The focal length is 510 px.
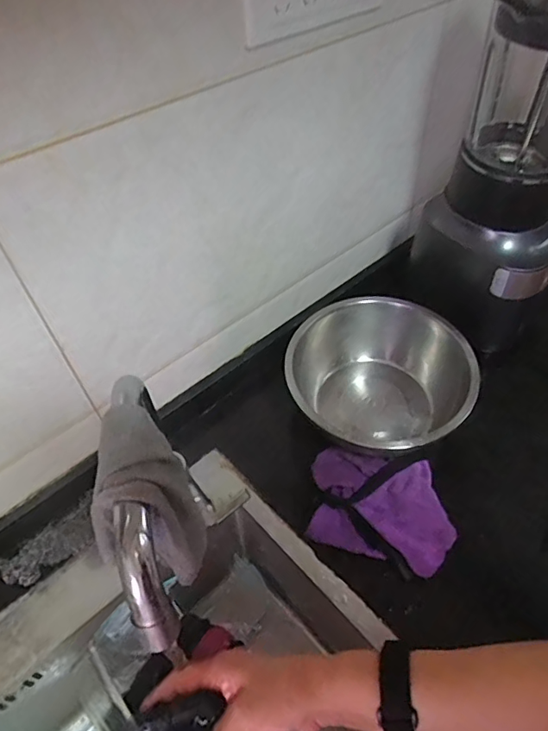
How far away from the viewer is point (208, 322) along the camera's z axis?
0.675m

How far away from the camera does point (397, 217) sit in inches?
33.52

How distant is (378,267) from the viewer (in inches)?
33.40

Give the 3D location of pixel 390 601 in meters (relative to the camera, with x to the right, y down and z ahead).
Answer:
(0.135, 0.271, 0.572)

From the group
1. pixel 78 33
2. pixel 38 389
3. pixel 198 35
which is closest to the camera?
pixel 78 33

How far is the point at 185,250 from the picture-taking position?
0.582 m

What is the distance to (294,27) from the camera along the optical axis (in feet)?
1.615

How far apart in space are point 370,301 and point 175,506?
0.436m

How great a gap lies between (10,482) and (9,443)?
0.217 feet

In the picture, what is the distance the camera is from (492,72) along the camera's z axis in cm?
57.8

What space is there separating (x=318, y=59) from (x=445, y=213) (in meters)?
0.272

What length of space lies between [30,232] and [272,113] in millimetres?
280

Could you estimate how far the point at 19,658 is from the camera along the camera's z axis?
1.866 ft

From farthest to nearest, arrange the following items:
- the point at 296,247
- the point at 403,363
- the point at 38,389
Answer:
the point at 403,363 > the point at 296,247 > the point at 38,389

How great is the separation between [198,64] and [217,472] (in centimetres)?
47.1

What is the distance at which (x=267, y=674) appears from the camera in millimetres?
379

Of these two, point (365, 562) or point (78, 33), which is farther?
point (365, 562)

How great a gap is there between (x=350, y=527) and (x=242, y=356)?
0.947 feet

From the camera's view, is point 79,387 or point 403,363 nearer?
point 79,387

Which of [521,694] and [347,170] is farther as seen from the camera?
[347,170]

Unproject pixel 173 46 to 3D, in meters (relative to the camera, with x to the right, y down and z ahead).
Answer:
(-0.084, -0.270, 0.442)

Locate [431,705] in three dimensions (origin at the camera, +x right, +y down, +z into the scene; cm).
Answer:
(11.0, 23.9, 34.6)

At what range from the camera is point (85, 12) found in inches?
15.26
